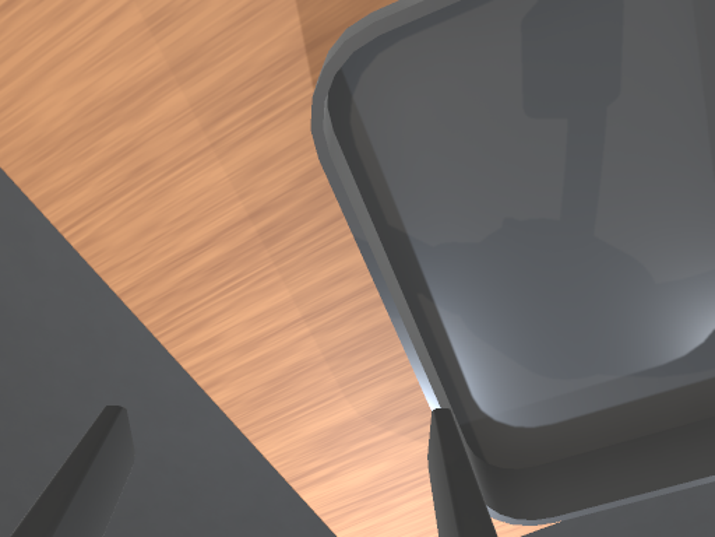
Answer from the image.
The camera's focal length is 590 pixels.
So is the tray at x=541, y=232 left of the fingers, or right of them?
Right.
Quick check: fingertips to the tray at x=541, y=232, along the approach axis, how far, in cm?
19.7 cm.
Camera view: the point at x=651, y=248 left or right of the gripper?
Right.
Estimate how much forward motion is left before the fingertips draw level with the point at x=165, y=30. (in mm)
199 mm.
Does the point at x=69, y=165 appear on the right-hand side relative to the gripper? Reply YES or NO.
NO.
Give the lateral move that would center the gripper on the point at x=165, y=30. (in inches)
2.8 in left.
